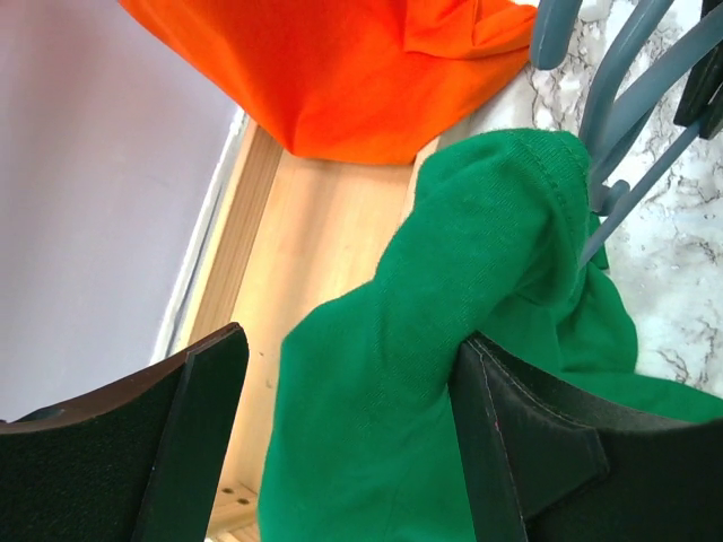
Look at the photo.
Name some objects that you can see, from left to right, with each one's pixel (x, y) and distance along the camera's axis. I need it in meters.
wooden drawer: [292, 235], 0.484 m
orange cloth: [366, 81], 0.435 m

